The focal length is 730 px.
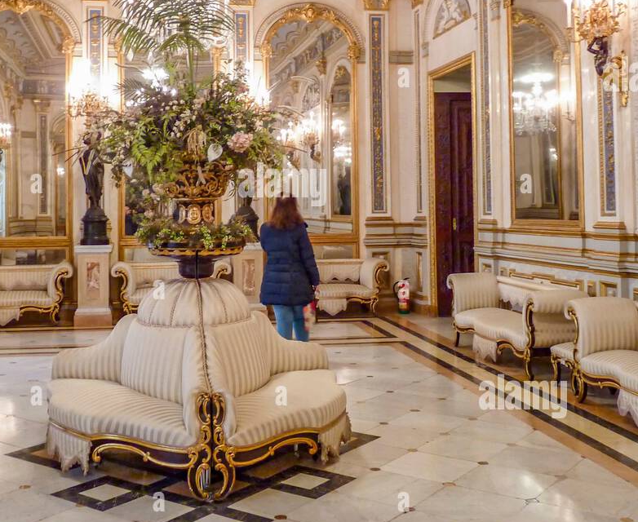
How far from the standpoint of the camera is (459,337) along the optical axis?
26.3ft

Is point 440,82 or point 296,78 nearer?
point 440,82

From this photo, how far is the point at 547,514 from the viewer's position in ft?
11.4

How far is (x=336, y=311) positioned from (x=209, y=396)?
646 centimetres

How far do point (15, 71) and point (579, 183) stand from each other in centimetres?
760

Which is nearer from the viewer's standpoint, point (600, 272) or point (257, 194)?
point (600, 272)

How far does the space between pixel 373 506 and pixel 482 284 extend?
4.52 metres

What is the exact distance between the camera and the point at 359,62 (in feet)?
34.4

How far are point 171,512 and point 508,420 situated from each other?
2.58m

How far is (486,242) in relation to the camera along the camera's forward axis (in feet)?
27.8

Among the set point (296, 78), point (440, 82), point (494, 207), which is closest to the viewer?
point (494, 207)

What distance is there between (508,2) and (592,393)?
14.0 ft

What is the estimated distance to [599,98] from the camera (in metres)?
6.33

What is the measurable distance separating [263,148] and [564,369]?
13.3 ft

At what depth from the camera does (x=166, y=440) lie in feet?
11.8

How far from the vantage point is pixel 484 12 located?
838 cm

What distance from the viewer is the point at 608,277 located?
6282 millimetres

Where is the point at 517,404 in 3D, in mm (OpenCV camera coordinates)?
(1450, 1049, 5525)

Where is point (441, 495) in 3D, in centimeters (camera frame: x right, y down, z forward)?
(60, 115, 373)

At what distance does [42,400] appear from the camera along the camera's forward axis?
18.2ft

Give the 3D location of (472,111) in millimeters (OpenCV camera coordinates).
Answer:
(1884, -1845, 9046)

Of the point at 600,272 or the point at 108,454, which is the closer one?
the point at 108,454

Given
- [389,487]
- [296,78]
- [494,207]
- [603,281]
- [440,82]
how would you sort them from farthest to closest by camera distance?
1. [296,78]
2. [440,82]
3. [494,207]
4. [603,281]
5. [389,487]
